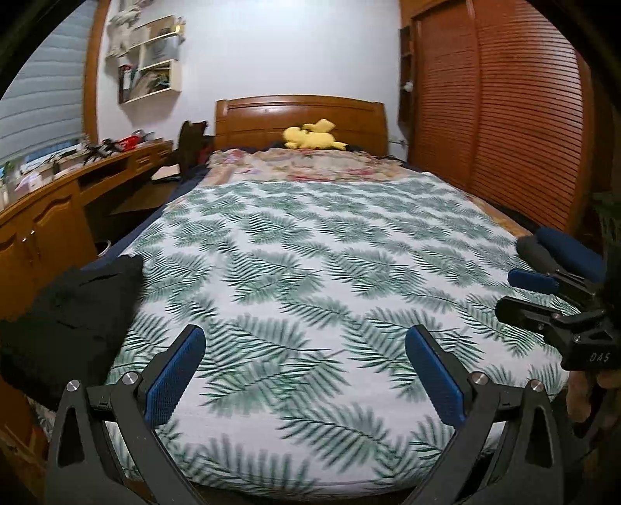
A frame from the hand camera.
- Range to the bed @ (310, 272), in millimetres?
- I'd say 426 millimetres.
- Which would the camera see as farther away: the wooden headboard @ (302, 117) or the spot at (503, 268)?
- The wooden headboard @ (302, 117) is the more distant one.
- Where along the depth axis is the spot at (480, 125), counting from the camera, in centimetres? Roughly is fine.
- Roughly 86 centimetres.
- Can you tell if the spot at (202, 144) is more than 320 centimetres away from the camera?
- No.
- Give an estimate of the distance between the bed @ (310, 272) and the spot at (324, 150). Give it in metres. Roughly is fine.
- About 1.46 metres, straight-line.
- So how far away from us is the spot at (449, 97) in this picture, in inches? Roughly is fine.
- About 41 inches.
